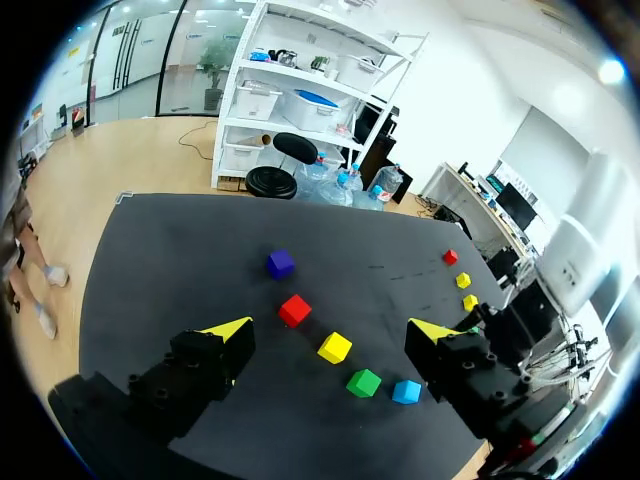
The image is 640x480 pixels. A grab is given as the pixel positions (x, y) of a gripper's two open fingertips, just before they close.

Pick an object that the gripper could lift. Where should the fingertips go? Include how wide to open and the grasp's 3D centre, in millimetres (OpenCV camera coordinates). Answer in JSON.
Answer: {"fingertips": [[343, 399], [372, 368]], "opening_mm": 67, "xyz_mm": [40, 192, 243]}

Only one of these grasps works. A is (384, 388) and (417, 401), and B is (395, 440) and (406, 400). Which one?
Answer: A

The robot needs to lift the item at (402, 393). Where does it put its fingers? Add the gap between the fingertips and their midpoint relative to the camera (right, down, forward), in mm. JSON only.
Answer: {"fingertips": [[381, 399], [420, 390]], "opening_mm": 82, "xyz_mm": [112, 231, 247]}

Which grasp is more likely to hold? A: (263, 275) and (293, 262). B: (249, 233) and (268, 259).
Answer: A

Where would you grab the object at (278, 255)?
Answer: [[273, 248], [282, 290]]

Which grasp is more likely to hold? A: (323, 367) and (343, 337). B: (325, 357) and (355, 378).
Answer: A

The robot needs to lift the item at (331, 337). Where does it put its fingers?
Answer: [[315, 339], [346, 360]]

